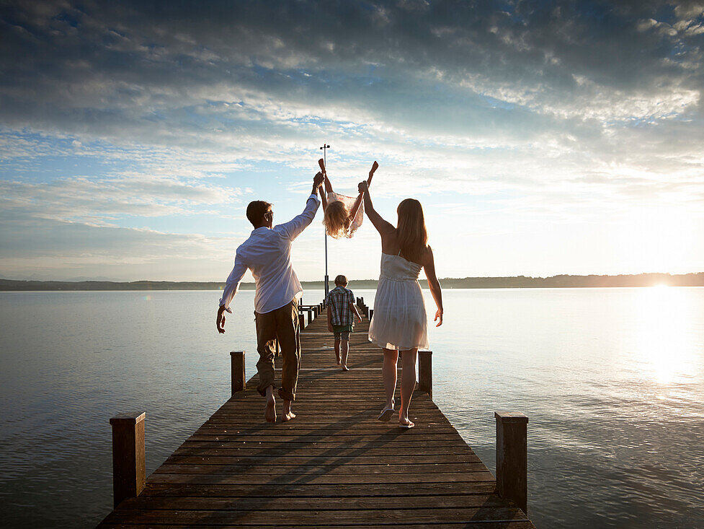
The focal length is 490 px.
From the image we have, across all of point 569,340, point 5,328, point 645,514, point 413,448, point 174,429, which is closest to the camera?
point 413,448

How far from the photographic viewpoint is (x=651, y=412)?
42.0 ft

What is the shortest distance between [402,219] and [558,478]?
6245mm

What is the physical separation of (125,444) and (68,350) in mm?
26799

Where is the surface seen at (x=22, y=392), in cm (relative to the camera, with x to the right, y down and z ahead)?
(-1062, 412, 1626)

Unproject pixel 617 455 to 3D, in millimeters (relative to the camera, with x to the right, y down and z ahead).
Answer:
(5124, 3676, 9364)

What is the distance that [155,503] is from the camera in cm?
346

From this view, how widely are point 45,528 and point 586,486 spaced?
26.6 ft

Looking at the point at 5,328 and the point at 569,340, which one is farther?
the point at 5,328

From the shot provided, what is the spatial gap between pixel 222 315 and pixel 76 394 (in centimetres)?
1376

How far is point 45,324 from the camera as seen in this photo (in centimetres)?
4528

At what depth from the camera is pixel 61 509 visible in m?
7.53

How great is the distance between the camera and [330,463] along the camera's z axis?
4148 mm

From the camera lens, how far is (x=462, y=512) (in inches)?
128

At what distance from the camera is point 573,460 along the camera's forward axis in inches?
358

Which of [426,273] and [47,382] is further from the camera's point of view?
[47,382]

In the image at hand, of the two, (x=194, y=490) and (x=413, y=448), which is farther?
(x=413, y=448)

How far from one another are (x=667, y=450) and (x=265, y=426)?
28.1ft

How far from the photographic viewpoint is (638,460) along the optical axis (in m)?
9.03

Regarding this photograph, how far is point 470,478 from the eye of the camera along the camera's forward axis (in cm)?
380

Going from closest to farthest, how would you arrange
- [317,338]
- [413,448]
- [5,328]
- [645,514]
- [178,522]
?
[178,522]
[413,448]
[645,514]
[317,338]
[5,328]

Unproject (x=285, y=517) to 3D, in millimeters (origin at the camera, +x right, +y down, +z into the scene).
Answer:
(-433, 1655, 3250)

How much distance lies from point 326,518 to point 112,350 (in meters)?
27.1
